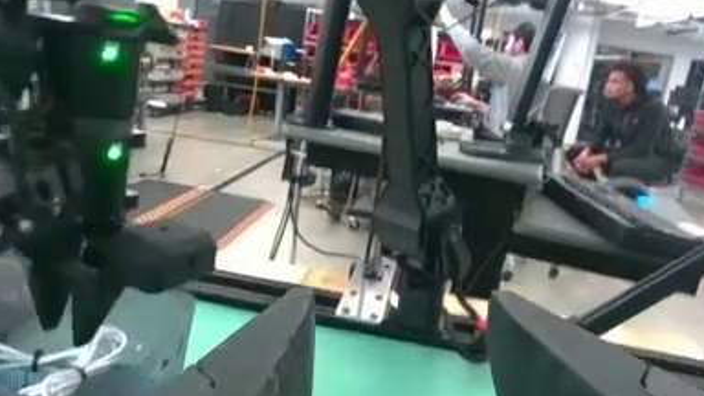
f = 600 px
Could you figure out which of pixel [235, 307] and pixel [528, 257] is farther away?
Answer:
Pixel [528, 257].
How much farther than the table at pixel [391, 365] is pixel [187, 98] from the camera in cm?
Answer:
~431.4 centimeters.
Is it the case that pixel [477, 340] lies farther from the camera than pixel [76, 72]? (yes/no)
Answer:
Yes.
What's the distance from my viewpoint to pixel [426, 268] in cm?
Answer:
~61.5 centimeters.
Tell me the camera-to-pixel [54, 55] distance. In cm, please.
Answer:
~33.1 centimeters.
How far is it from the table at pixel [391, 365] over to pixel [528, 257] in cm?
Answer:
~49.3 centimeters.
